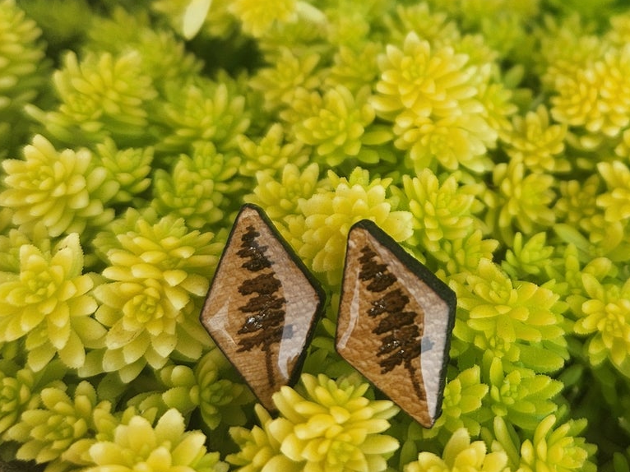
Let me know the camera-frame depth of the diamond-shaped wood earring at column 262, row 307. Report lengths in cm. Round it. Roughly 12 cm from the viewpoint.
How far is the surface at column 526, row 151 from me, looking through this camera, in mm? Roughly 144 mm.
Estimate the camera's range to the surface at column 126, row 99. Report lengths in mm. Roughly 144 mm from the viewpoint.
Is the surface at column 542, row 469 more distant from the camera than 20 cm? No
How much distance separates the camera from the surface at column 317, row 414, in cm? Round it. 12 cm, roughly.
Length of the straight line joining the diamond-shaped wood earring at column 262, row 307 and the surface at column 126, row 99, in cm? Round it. Straight line: 4 cm.
